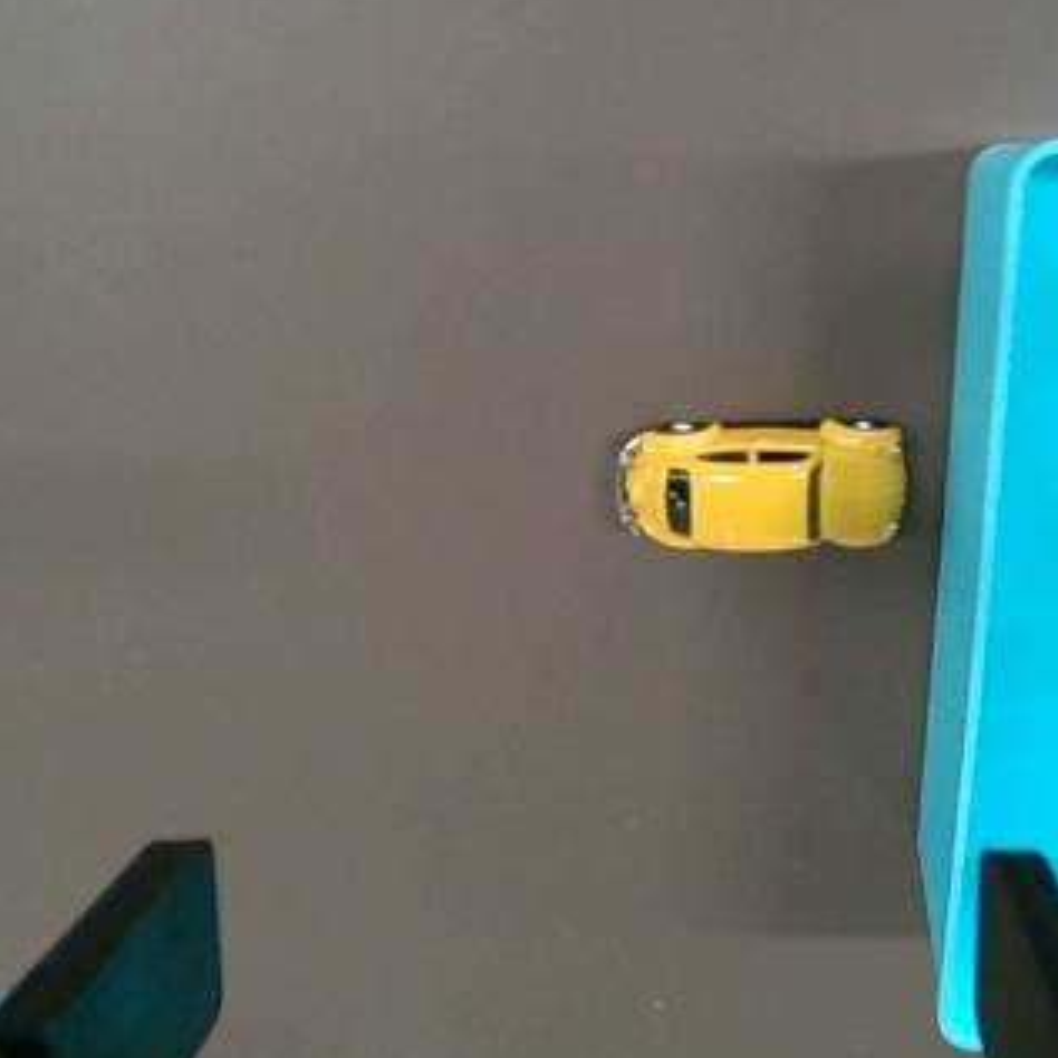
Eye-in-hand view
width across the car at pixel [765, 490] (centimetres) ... 5
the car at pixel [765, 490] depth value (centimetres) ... 47
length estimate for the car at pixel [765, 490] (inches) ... 4
